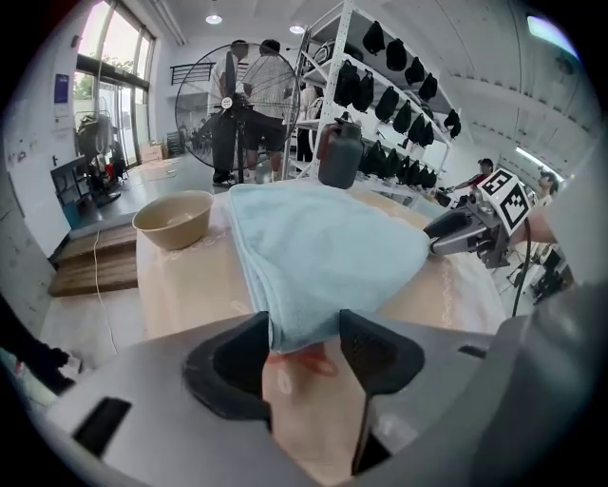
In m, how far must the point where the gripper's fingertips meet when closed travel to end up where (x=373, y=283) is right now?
0.078

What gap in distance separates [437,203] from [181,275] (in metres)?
2.105

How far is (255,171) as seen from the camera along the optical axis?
1.668m

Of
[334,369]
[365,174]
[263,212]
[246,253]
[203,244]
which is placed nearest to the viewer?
[334,369]

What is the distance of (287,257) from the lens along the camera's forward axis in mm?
158

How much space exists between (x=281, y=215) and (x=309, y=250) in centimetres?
8.4

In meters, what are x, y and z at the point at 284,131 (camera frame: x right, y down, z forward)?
(-0.125, -0.645, 0.723)

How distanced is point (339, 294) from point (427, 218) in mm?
529

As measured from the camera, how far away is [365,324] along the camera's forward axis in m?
0.080

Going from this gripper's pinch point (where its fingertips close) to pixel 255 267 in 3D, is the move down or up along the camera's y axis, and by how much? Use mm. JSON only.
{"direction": "up", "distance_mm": 27}

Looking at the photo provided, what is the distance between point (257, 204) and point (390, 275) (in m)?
0.234

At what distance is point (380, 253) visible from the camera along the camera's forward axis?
18.6 centimetres

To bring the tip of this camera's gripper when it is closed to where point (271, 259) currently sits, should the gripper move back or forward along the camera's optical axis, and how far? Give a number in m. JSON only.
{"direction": "forward", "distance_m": 0.043}

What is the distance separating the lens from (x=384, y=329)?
6.9 cm

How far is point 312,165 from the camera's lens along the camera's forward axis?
86.4cm

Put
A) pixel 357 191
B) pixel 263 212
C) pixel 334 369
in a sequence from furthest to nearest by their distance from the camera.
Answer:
pixel 357 191, pixel 263 212, pixel 334 369

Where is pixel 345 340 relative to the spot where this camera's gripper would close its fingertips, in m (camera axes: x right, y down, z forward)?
(0.023, 0.024, -0.012)

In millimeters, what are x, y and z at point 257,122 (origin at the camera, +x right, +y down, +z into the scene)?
(-274, -681, 662)

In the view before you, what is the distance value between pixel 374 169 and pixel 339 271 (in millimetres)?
1139

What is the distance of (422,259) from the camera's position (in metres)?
0.196

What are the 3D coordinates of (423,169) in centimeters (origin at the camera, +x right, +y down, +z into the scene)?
(134.5, -81.9, 127.6)

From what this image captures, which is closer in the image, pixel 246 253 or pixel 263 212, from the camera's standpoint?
pixel 246 253

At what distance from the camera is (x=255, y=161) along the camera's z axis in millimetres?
834

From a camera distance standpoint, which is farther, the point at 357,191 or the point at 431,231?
the point at 357,191

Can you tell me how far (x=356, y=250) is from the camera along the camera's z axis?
0.182 meters

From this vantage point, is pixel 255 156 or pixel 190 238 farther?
pixel 255 156

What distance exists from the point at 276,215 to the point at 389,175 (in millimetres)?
1248
